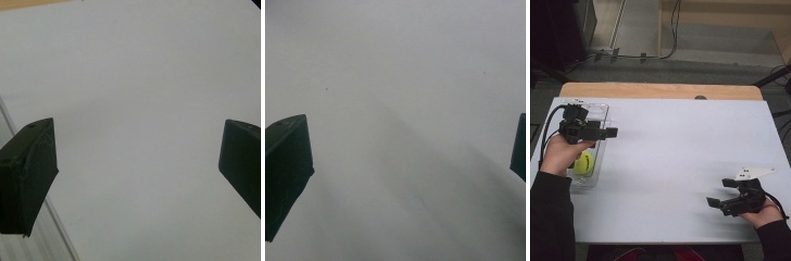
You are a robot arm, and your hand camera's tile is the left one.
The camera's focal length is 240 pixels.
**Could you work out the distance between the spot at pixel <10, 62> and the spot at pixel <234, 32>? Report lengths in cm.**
38.9 cm or so.

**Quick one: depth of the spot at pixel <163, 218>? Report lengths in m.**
Roughly 0.233 m.

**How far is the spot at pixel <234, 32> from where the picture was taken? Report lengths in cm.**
Maybe 44.3 cm.

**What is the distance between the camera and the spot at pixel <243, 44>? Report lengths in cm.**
Roughly 43.6 cm.

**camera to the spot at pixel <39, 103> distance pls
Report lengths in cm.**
Close to 24.1 cm.

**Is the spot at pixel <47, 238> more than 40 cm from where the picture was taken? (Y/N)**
N

